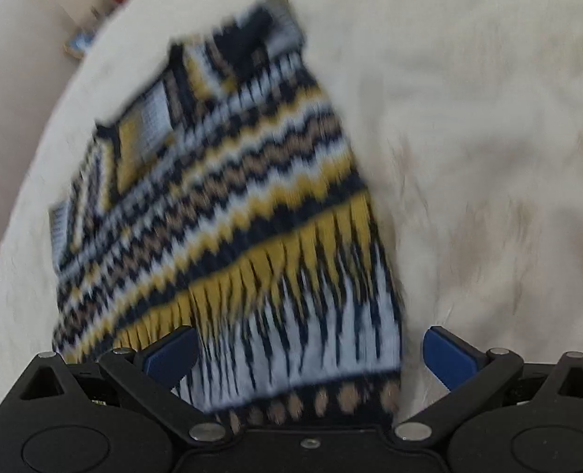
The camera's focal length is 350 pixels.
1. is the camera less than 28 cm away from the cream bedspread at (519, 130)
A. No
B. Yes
B
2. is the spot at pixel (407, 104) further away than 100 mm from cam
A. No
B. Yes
B
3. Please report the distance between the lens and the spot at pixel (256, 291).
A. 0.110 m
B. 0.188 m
B
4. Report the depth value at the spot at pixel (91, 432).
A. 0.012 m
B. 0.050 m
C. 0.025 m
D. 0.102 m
B
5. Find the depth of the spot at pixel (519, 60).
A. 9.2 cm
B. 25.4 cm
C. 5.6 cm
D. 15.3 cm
D
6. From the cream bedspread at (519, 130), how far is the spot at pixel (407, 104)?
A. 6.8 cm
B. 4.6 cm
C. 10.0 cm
A
